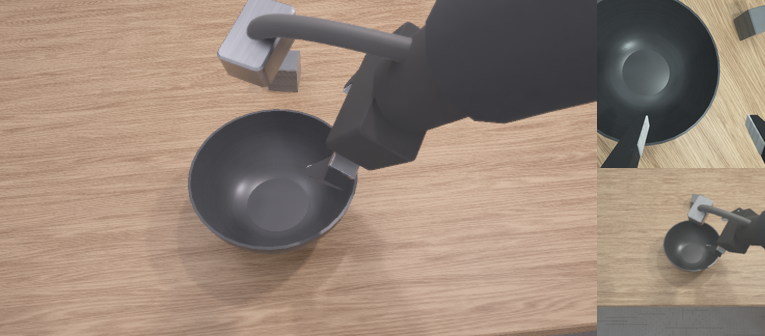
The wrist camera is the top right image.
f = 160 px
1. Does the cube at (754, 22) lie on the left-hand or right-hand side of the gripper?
right
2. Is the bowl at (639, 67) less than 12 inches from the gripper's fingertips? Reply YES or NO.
YES
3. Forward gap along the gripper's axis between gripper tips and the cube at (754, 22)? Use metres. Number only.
0.177
